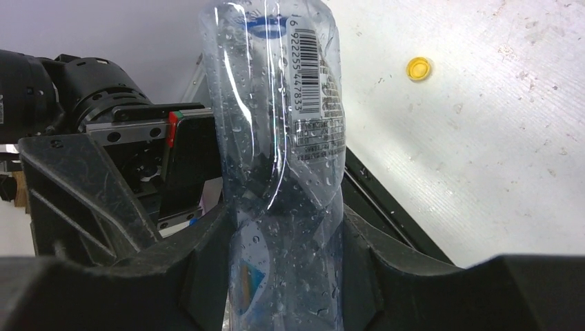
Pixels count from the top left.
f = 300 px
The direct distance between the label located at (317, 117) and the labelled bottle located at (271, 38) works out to 30 mm.
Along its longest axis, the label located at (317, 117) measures 47 mm.
